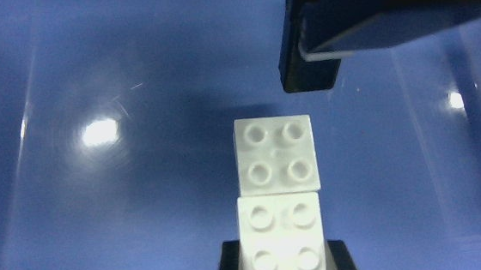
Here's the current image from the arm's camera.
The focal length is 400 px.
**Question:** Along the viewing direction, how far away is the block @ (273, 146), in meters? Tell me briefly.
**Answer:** The camera is separated from the block @ (273, 146) by 0.161 m.

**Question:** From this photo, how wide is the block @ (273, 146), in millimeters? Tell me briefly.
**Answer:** The span of the block @ (273, 146) from edge to edge is 31 mm.

